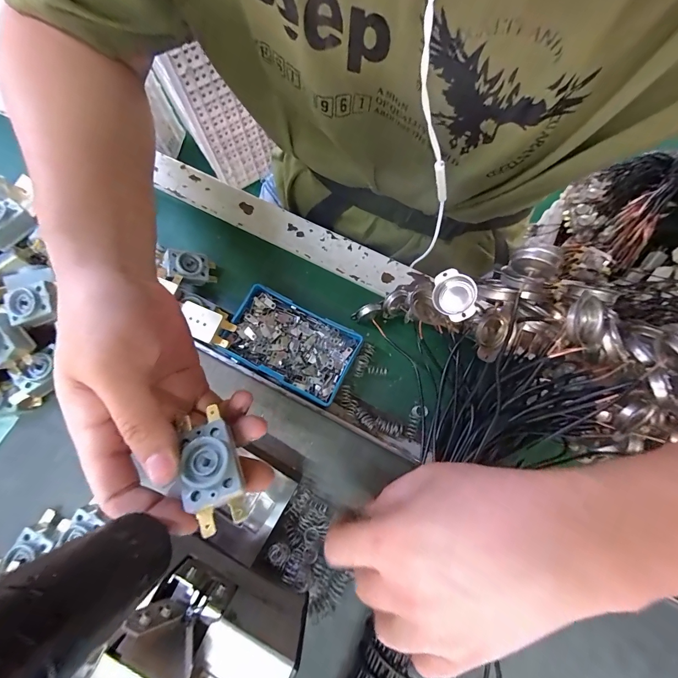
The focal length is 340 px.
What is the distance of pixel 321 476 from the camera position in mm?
274

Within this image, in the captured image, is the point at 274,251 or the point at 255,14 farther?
the point at 274,251

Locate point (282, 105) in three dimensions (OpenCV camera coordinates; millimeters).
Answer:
(-50, -205, 297)

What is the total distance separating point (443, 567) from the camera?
0.157m

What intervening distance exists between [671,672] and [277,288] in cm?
41.5

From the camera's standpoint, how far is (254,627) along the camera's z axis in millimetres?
192

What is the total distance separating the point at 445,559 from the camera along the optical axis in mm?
157

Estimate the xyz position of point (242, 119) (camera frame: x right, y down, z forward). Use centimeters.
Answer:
(-26.7, -60.6, 93.0)

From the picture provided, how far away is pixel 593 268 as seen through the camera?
588 millimetres

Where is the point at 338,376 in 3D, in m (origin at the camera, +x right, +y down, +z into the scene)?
(-0.001, 0.033, 0.307)

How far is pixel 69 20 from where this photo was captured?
20.9 centimetres

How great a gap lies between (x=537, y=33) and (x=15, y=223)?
384 millimetres

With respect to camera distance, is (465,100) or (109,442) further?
(465,100)

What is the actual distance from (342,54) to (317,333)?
0.205 m

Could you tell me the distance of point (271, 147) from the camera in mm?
1058

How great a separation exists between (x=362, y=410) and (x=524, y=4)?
10.62 inches

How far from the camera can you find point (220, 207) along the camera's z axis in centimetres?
35.7

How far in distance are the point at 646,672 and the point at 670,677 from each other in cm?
1.5

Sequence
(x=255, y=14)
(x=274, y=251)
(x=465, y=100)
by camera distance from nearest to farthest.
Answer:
1. (x=465, y=100)
2. (x=255, y=14)
3. (x=274, y=251)

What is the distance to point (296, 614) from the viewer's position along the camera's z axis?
21.9 cm

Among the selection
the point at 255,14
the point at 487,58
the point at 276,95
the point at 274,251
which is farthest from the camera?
the point at 274,251

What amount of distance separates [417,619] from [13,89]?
38.3 cm
